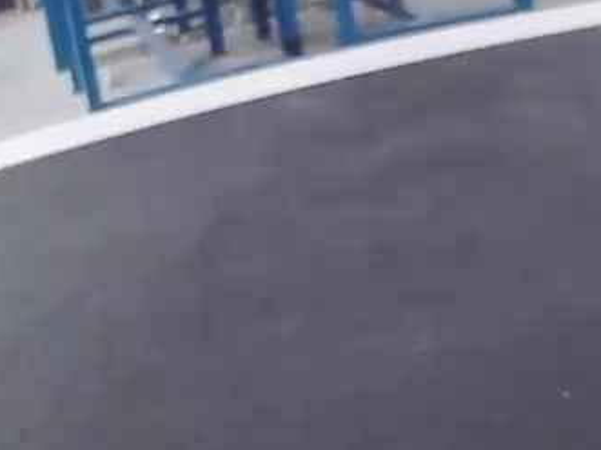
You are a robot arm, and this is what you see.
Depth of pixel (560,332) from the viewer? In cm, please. 51
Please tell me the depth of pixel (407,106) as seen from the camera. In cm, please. 90
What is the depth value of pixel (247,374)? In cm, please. 53
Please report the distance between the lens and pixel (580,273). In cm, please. 57
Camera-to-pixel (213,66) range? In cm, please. 372
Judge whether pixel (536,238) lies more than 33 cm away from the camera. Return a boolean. True
